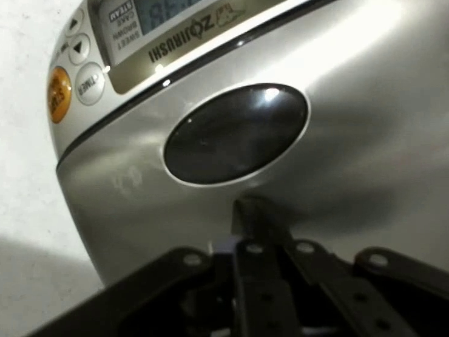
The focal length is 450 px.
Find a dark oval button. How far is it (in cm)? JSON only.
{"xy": [237, 134], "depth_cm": 17.5}
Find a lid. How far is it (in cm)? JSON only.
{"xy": [423, 155], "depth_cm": 16.1}
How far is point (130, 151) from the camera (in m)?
0.194
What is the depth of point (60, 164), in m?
0.225
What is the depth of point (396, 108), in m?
0.159
